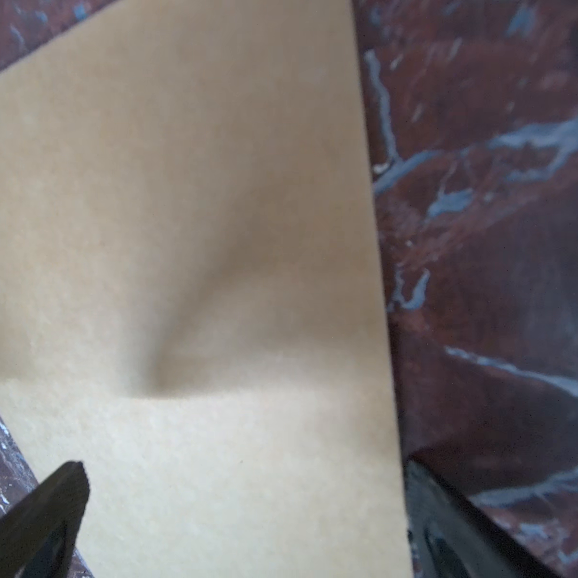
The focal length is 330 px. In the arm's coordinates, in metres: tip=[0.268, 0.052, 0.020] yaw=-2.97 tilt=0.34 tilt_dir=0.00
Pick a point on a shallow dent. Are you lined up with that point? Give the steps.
Shallow dent: at (160, 380)
Where the gripper would land: (257, 439)
Offset right in the picture ≈ -0.035 m
Offset up in the picture ≈ 0.012 m
Picture right, in the arm's axes = (cos(yaw), sin(yaw)) = (cos(-2.97), sin(-2.97)) = (-0.985, -0.171)
Picture up, in the arm's axes = (-sin(yaw), cos(yaw)) = (0.171, -0.985)
Move = offset right * picture right + offset up * picture up = -0.035 * (-0.985, -0.171) + 0.012 * (0.171, -0.985) = (0.037, -0.006) m
New position = tip + move = (0.268, 0.052) + (0.037, -0.006) = (0.305, 0.046) m
Distance to move = sqrt(0.037^2 + (-0.006)^2) = 0.037 m
Lined up (within 0.02 m)? 0.037 >= 0.02, so no
